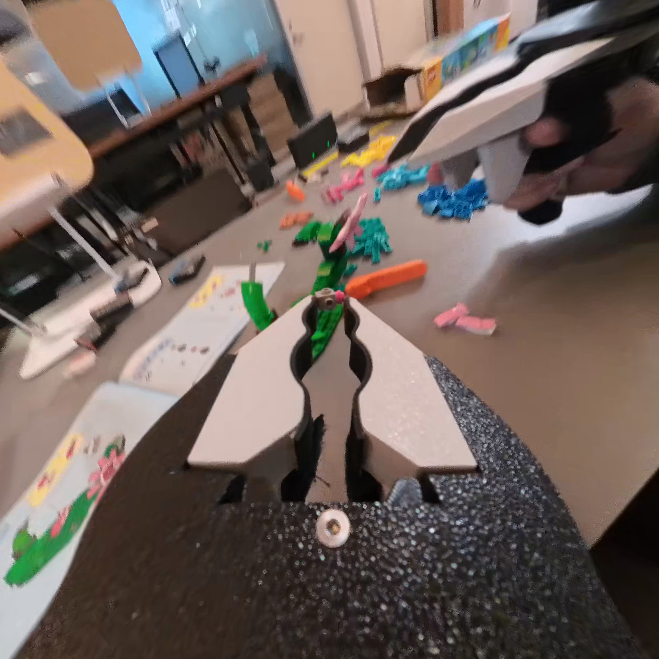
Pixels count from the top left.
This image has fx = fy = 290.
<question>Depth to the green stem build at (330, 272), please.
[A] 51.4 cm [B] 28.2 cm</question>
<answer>[B]</answer>
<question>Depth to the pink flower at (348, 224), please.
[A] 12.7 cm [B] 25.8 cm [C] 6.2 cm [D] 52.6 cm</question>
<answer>[B]</answer>
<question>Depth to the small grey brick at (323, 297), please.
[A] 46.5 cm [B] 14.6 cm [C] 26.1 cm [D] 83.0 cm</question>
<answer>[B]</answer>
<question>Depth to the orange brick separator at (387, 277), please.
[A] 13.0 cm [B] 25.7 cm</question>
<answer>[B]</answer>
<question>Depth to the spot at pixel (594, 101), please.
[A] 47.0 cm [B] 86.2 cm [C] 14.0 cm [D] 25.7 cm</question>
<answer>[C]</answer>
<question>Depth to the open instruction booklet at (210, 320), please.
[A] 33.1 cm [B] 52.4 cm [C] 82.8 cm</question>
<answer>[A]</answer>
